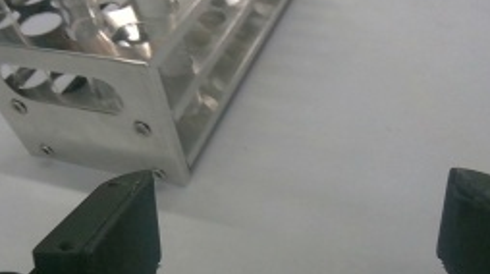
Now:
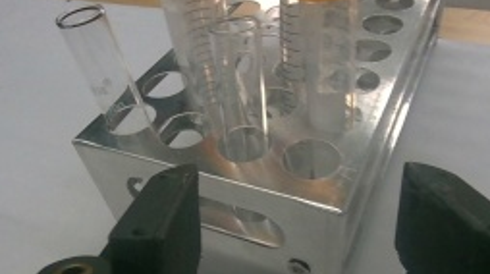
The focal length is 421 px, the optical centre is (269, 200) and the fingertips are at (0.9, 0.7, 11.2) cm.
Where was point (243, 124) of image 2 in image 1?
[85, 15]
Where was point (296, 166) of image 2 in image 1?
[121, 39]
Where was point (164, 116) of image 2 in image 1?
[25, 16]
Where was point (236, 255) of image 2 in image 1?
[97, 129]
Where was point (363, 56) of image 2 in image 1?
out of view
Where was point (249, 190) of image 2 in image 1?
[83, 57]
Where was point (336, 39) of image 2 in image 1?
out of view
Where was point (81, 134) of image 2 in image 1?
out of view
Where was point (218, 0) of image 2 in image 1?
out of view
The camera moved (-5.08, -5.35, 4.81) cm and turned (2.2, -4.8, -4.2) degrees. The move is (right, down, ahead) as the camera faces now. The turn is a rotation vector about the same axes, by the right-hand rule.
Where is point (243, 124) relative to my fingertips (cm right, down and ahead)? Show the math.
Same point in image 1: (85, 15)
Lens distortion: small
With the camera's turn undone = (85, 15) rotated by (-2.2, 4.8, 4.2) degrees = (141, 28)
Parallax in x = 141 - 243 = -102 px
Pixels from centre = 141 - 269 = -128 px
Depth = (focal length * move right - pixels from centre * move ahead) / parallax = (421 * (-5.08) - (-128) * 4.81) / (-102) = (-2138.68 - (-615.68)) / (-102) = -1523 / (-102) = 14.9 cm
Right of the camera = (x - centre x) * depth / focal length = (243 - 269) * 14.9 / 421 = -0.9 cm
Down from the camera = (y - centre y) * depth / focal length = (124 - 200) * 14.9 / 421 = -2.7 cm
From the fingertips = (right, down, depth) - fingertips = (-0.9, -2.7, 14.9) - (0.9, 0.7, 11.2) = (-1.8, -3.4, 3.7) cm
Between the fingers? no
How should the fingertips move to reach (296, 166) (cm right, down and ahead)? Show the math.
Same point in image 1: (121, 39)
Lens distortion: small
With the camera's turn undone = (121, 39) rotated by (-2.2, 4.8, 4.2) degrees = (172, 52)
Parallax in x = 172 - 296 = -124 px
Pixels from centre = 172 - 269 = -97 px
Depth = (focal length * move right - pixels from centre * move ahead) / parallax = (421 * (-5.08) - (-97) * 4.81) / (-124) = (-2138.68 - (-466.57)) / (-124) = -1672.11 / (-124) = 13.5 cm
Right of the camera = (x - centre x) * depth / focal length = (296 - 269) * 13.5 / 421 = 0.9 cm
Down from the camera = (y - centre y) * depth / focal length = (166 - 200) * 13.5 / 421 = -1.1 cm
From the fingertips = (right, down, depth) - fingertips = (0.9, -1.1, 13.5) - (0.9, 0.7, 11.2) = (0.0, -1.8, 2.3) cm
Between the fingers? no
